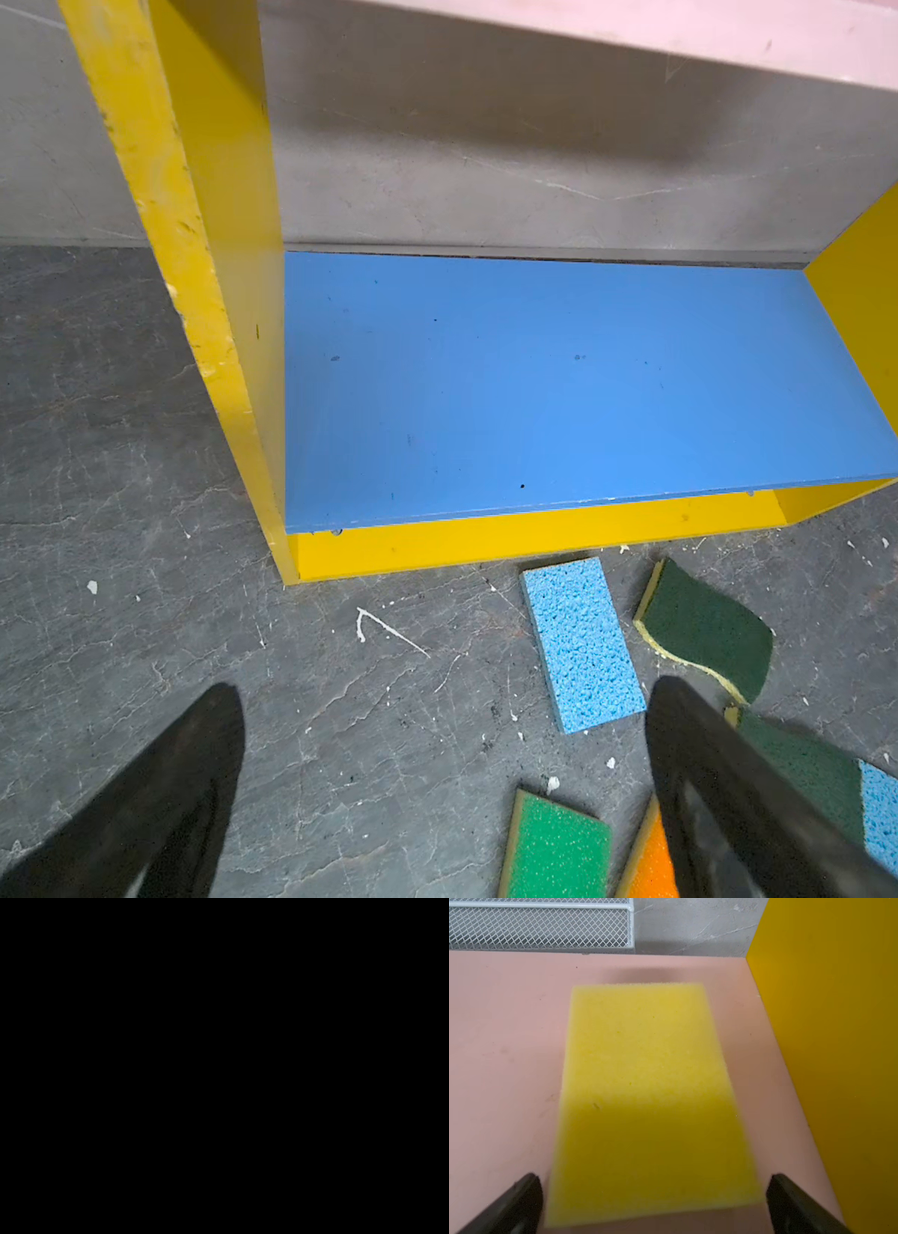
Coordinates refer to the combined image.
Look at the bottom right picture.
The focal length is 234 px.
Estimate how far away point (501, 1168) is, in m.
0.10
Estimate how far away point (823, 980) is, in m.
0.11
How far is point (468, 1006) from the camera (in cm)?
14.9
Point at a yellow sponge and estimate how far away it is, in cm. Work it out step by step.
Location: (643, 1093)
Edges: (628, 984), (655, 1214)
Span in the image = sqrt((655 - 628)**2 + (1214 - 984)**2) = 232 px
Actual span ~ 9.6 cm
Distance = focal length * actual span / span in the image = 234 * 9.6 / 232 = 9.7 cm
